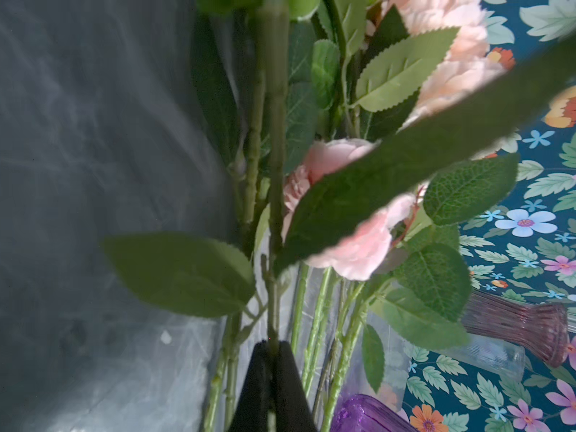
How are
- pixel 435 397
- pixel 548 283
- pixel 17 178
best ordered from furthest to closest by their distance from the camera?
pixel 435 397
pixel 548 283
pixel 17 178

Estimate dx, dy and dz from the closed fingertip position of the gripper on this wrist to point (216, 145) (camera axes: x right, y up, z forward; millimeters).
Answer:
(-23, 79, 5)

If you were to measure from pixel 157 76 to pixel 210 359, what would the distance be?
4.37 inches

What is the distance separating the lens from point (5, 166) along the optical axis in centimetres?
5.4

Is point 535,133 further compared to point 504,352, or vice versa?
point 504,352

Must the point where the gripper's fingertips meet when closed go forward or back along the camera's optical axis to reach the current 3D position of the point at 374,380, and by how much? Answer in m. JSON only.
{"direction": "forward", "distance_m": 0.049}

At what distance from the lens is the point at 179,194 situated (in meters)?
0.09

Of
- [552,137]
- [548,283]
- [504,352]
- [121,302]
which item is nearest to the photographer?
[121,302]

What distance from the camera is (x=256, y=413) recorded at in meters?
0.06

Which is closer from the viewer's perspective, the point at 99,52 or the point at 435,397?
the point at 99,52

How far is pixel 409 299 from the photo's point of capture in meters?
0.15

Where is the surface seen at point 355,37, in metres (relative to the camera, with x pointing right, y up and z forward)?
(0.036, 0.092, 0.135)

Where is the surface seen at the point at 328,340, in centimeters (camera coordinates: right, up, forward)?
(3.6, -10.6, 22.1)

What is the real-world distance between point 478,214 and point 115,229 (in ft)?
0.56

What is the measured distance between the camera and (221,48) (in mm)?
95

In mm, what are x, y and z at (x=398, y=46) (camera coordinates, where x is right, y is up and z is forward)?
(58, 83, 131)

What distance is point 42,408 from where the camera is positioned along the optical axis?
2.50 inches

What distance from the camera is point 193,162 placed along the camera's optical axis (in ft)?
0.30

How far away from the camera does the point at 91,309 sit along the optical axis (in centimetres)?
7.1

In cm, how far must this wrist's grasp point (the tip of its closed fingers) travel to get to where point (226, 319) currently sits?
3.3

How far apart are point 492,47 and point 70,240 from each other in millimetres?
478

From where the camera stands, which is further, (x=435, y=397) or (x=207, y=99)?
(x=435, y=397)

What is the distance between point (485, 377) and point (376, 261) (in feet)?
2.75

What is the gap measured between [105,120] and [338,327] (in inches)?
6.62

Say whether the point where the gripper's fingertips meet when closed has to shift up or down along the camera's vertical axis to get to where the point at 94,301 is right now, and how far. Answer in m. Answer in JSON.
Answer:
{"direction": "up", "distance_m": 0.027}

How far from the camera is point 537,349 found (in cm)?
40.8

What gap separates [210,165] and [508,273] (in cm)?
84.3
